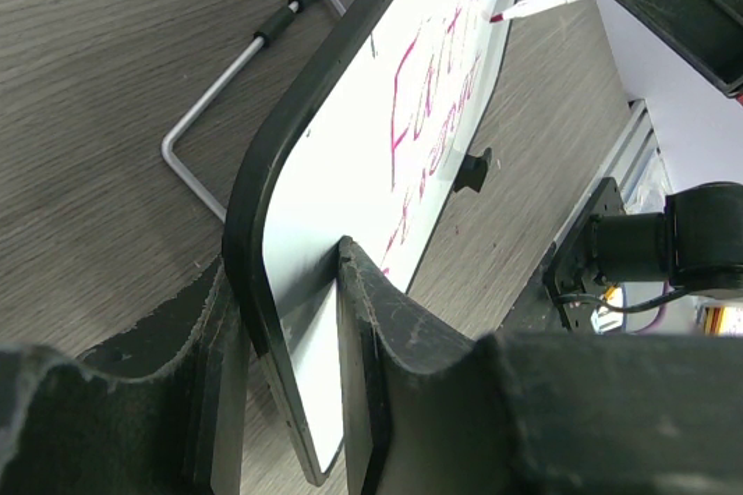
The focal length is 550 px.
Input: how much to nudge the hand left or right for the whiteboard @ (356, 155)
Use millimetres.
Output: 16 mm to the right to line up with the whiteboard @ (356, 155).
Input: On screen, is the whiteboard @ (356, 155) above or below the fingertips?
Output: The whiteboard @ (356, 155) appears above the fingertips in the photo.
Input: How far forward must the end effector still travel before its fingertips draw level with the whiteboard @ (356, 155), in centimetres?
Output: Roughly 1.1 cm ahead of the tips.
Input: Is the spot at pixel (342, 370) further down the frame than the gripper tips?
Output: Yes.
